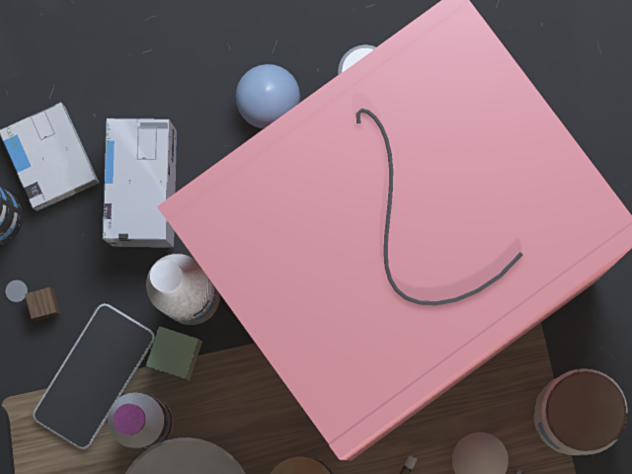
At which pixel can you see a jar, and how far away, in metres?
(581, 413), 1.959 metres

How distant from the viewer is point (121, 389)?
6.961 ft

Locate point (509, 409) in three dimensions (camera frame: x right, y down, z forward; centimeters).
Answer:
(19.8, 17.7, 211.1)

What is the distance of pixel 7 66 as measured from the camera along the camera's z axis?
217.3cm

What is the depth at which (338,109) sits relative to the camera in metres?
1.723

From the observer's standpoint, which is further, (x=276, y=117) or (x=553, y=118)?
(x=276, y=117)

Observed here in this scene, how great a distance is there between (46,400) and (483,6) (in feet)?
2.012

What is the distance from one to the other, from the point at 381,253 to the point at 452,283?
6.4 centimetres

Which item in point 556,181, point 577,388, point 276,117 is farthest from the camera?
point 276,117

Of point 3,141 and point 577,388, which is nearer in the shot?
point 577,388

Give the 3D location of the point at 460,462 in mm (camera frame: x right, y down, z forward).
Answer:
(145, 226, 2060)

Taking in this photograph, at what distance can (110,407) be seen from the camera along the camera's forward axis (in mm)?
2120

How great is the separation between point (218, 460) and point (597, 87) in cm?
55.2

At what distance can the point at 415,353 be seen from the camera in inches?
66.84

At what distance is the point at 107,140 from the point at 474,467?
49.5 centimetres

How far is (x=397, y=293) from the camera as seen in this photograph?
170.4cm

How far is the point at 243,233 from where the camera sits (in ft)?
5.625

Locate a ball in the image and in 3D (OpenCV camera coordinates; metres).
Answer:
(266,95), at (-0.051, -0.144, 2.091)

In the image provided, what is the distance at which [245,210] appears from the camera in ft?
5.632
